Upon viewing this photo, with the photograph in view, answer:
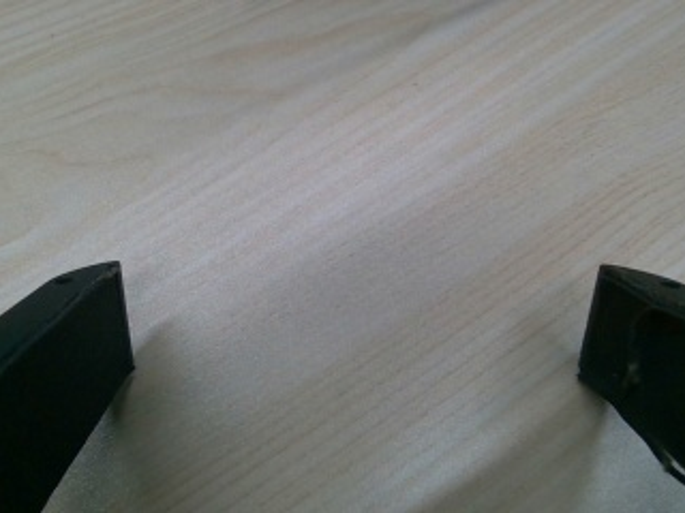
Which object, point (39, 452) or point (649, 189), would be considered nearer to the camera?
point (39, 452)

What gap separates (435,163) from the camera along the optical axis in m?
0.123

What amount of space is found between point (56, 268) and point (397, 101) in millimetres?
99

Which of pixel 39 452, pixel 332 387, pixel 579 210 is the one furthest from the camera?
pixel 579 210

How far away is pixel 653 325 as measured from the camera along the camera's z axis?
0.243 ft

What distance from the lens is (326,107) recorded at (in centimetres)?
13.0

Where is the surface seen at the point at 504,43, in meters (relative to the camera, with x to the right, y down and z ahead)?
(0.049, -0.065, 0.144)

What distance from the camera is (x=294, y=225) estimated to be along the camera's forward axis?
0.113m

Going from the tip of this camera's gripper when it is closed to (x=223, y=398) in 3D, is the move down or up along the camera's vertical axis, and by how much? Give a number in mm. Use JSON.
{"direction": "down", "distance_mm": 22}

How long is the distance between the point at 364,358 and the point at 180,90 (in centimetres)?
9.1

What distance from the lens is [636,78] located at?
0.459 ft

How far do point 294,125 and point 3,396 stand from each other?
95mm

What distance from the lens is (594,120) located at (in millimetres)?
132

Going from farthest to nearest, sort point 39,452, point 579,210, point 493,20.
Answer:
point 493,20 → point 579,210 → point 39,452

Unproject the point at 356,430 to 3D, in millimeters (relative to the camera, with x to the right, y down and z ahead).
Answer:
(3, 35, 94)

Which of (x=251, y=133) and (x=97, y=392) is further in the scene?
(x=251, y=133)

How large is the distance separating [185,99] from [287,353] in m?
0.079

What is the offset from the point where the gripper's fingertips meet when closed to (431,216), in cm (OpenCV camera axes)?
(2.0, -1.7, 0.2)

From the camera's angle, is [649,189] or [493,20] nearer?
[649,189]

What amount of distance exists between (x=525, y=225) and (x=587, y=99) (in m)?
0.048

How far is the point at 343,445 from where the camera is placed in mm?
93

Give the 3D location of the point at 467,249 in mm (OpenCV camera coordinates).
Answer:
(30, -2, 113)

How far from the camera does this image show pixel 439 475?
0.092 metres

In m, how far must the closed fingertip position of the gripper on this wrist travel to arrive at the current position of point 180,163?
0.055

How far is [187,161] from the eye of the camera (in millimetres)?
120

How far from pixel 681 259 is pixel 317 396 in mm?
92

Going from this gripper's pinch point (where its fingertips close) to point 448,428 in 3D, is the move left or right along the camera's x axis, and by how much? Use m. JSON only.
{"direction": "right", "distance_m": 0.019}
